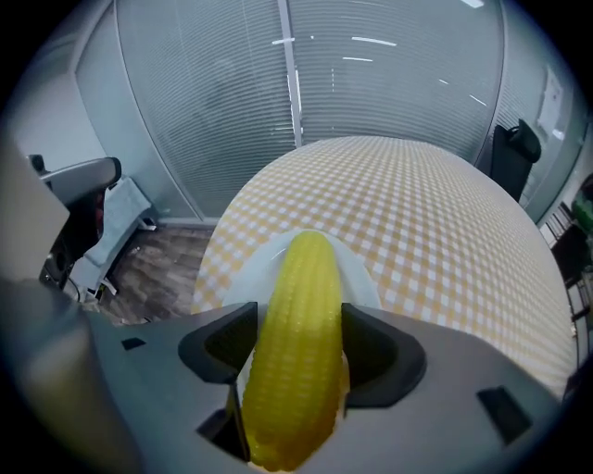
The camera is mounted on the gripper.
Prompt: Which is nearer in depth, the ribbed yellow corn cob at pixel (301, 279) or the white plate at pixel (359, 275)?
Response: the ribbed yellow corn cob

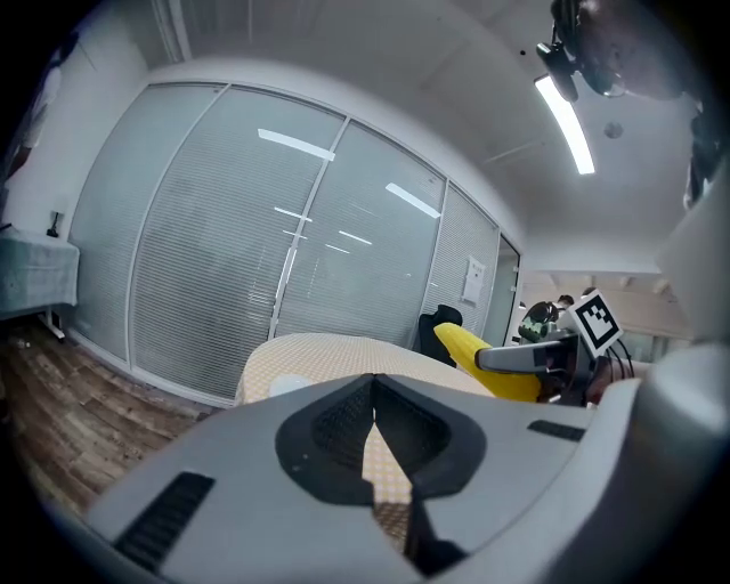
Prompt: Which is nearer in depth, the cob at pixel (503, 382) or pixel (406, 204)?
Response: the cob at pixel (503, 382)

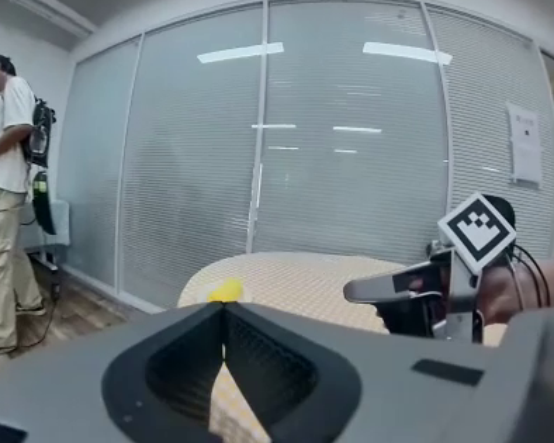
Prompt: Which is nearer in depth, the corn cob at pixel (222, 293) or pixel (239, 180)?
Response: the corn cob at pixel (222, 293)

